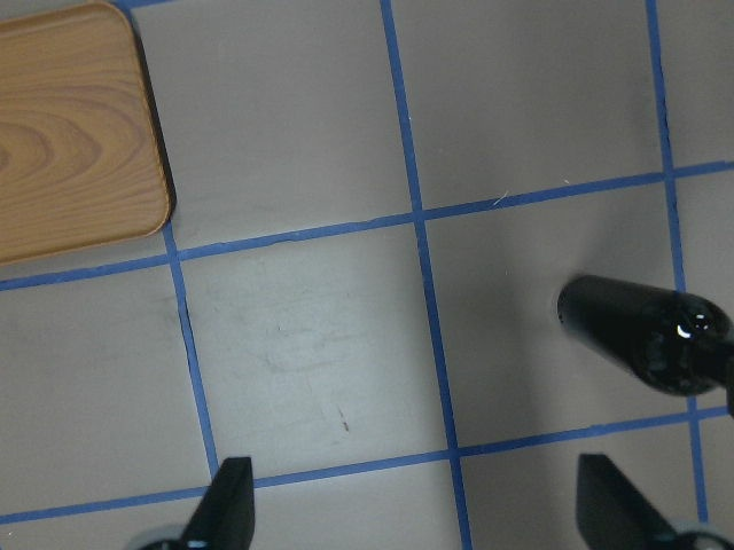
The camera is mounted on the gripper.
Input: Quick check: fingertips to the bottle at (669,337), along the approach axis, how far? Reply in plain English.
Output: The bottle at (669,337) lies ahead of the gripper tips, along the gripper axis, by 183mm.
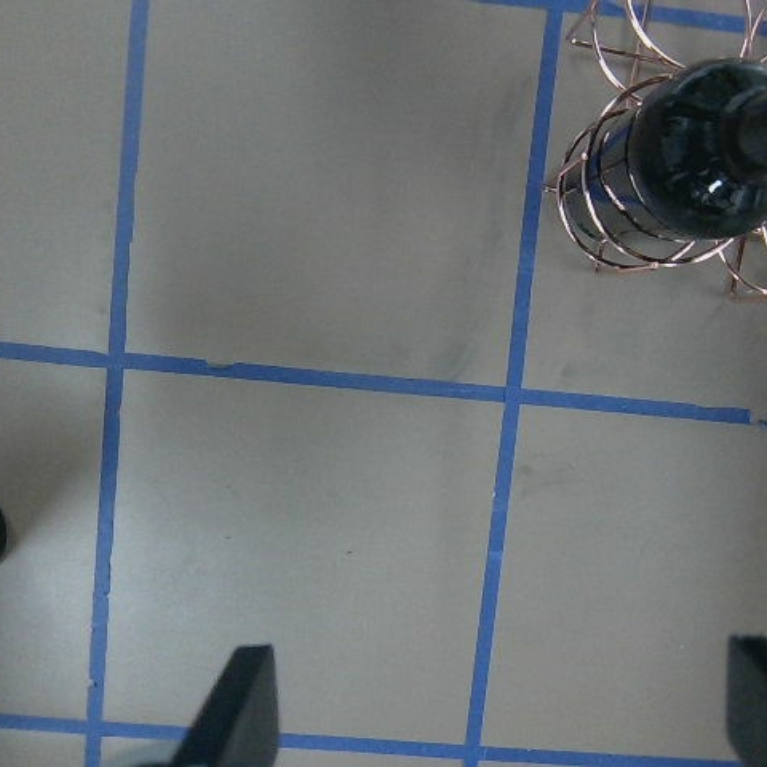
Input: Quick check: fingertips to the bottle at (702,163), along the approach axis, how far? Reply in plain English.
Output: The bottle at (702,163) lies ahead of the gripper tips, along the gripper axis, by 122mm.
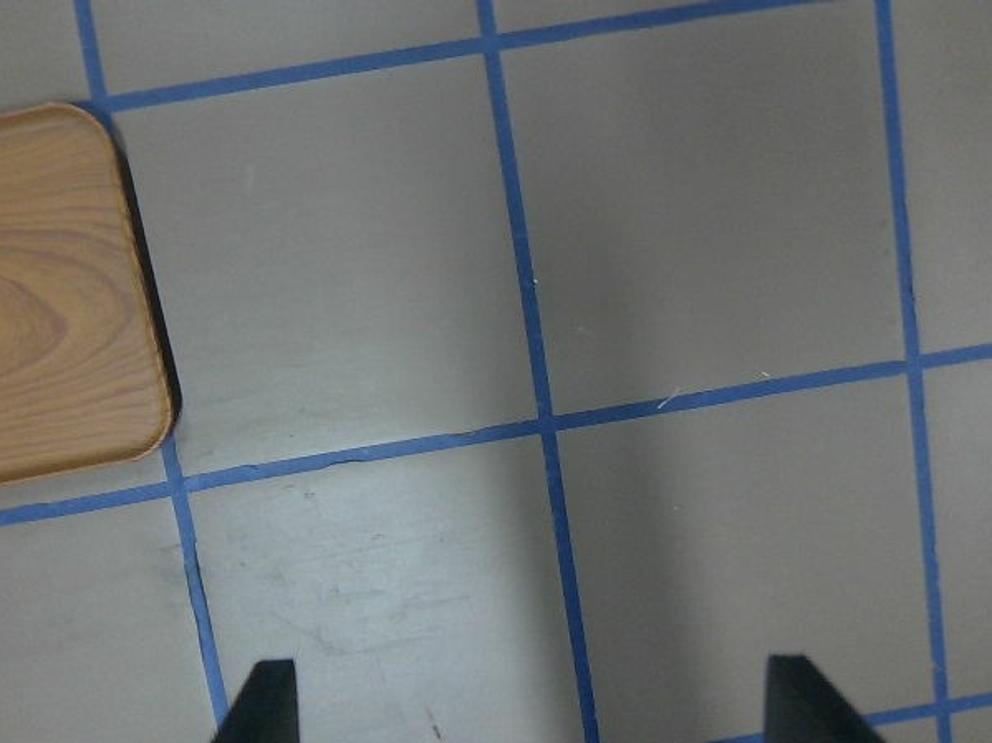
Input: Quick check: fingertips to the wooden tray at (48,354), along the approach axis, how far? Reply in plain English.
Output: The wooden tray at (48,354) lies ahead of the gripper tips, along the gripper axis, by 325mm.
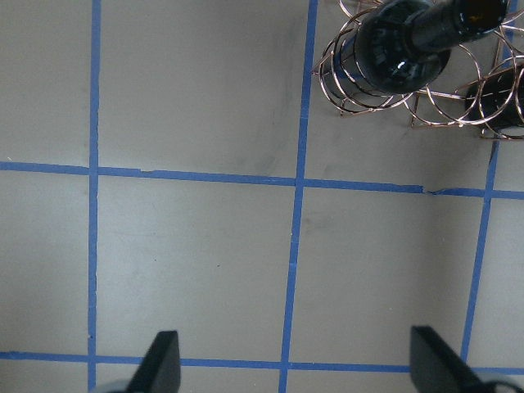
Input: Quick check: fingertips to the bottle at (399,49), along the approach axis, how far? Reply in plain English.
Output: The bottle at (399,49) lies ahead of the gripper tips, along the gripper axis, by 112mm.
